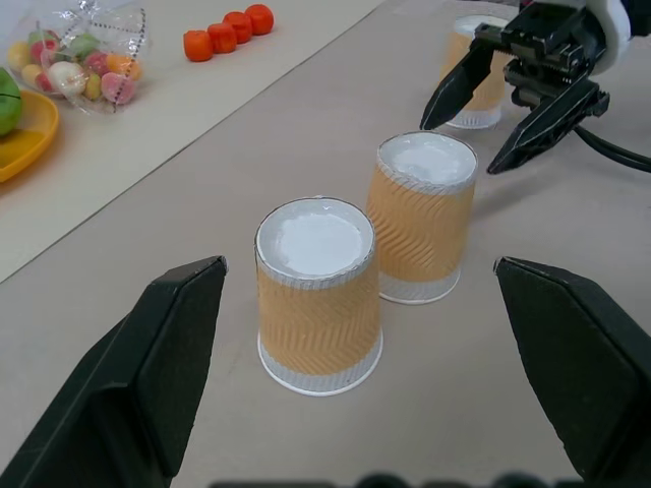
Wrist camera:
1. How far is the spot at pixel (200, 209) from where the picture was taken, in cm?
31.3 centimetres
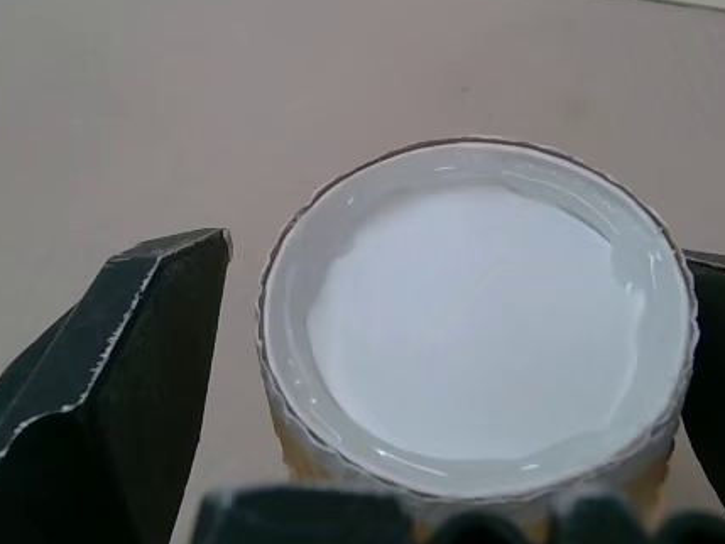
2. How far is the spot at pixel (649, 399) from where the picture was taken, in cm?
7.0 centimetres
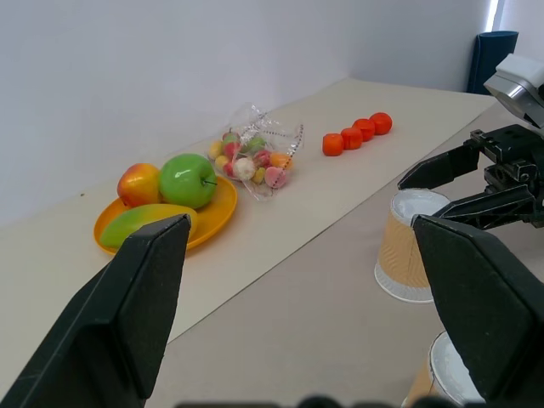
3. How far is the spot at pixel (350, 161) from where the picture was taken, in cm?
54.7 centimetres
